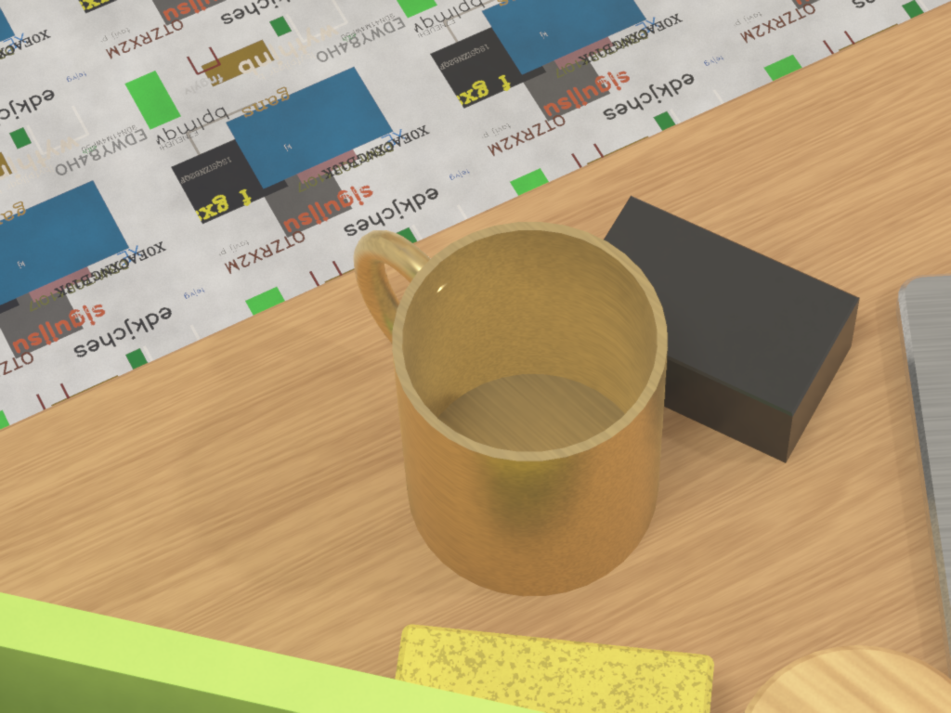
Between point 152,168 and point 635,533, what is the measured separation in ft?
2.896

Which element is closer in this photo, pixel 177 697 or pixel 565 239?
pixel 177 697

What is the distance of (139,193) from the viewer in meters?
1.736

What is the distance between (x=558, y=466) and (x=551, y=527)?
40 mm

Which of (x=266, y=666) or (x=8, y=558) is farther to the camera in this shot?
(x=8, y=558)

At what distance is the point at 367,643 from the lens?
91.0cm

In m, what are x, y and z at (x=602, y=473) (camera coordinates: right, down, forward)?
(0.038, 0.034, 0.854)

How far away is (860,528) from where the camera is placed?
92.5cm

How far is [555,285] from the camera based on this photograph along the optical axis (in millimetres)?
900

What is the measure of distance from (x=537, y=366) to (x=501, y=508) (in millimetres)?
94

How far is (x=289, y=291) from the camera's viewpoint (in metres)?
1.700

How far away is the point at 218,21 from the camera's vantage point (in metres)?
1.796

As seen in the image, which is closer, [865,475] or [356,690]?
[356,690]

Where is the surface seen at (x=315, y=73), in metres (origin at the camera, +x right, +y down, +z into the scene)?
(-0.099, -0.174, 1.775)

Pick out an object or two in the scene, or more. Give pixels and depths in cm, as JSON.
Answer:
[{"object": "box", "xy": [737, 329], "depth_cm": 92.3}]

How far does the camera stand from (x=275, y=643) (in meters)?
0.911

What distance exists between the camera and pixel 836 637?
907 millimetres

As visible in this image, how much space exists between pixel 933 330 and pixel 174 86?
0.906m
